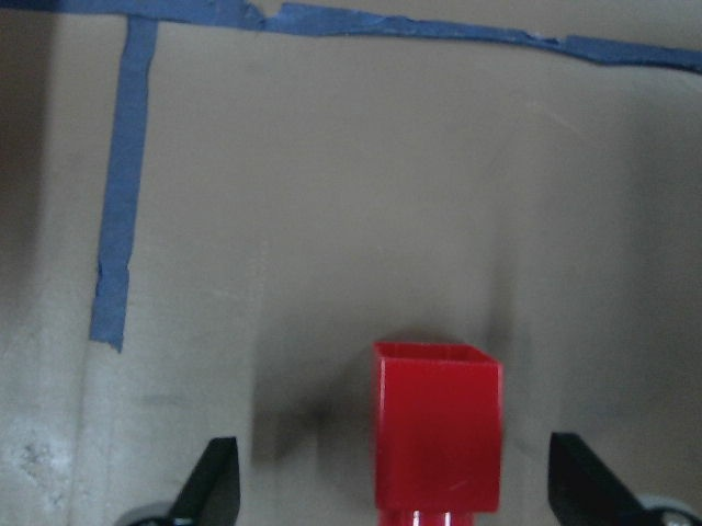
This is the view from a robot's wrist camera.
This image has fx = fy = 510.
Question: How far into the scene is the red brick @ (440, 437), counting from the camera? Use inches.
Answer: I'd estimate 5.0 inches.

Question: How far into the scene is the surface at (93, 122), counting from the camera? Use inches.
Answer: I'd estimate 6.2 inches.

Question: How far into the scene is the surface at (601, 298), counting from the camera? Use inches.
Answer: I'd estimate 6.4 inches.

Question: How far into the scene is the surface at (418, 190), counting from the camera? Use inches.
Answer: I'd estimate 6.4 inches.

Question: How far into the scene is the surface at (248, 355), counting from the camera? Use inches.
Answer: I'd estimate 6.3 inches.

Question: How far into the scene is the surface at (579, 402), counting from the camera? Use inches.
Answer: I'd estimate 6.4 inches.

